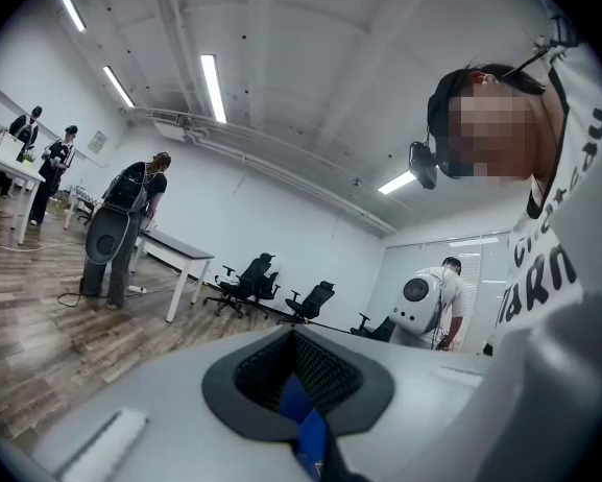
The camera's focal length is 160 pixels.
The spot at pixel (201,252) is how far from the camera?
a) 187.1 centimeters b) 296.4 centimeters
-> a
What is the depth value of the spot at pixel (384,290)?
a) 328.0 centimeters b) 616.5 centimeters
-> a
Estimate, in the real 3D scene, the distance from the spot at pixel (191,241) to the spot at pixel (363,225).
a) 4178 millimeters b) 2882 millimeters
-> a
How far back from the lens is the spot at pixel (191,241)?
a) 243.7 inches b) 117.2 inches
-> b
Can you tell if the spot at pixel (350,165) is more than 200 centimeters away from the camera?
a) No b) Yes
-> b
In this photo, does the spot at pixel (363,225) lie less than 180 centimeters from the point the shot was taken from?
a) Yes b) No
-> b
